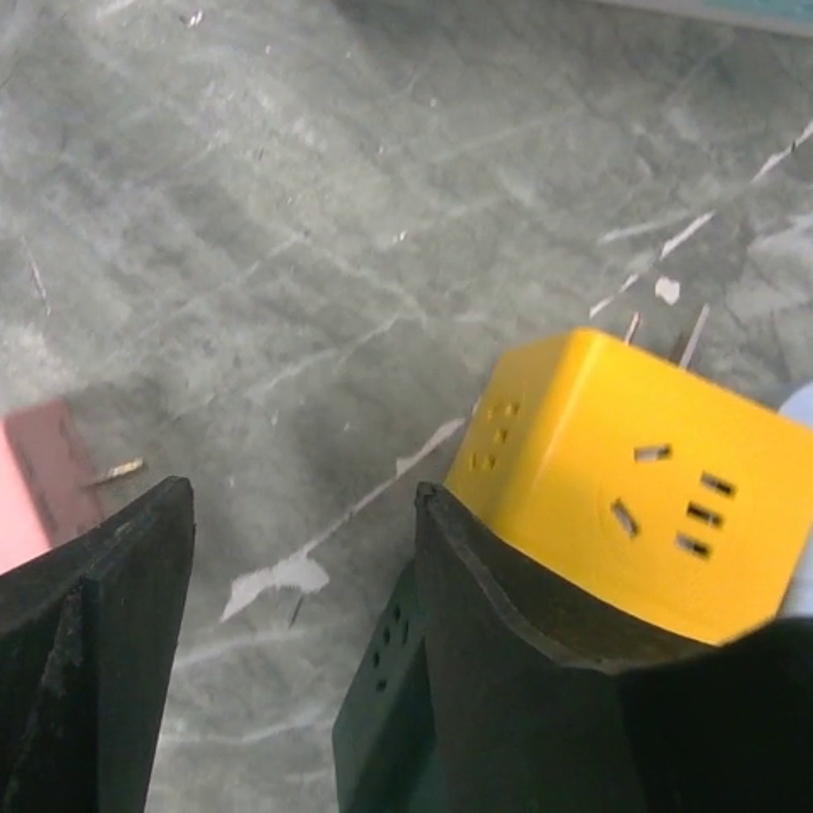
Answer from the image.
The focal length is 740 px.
[request] Which side of the gripper, from the camera's view, would an incorrect description put the yellow plastic cube adapter at (632, 473) on, left or right?
[reply] left
[request] Suppose the yellow plastic cube adapter at (632, 473) gets nudged to the left in the picture; would it end up more centred?
[reply] yes
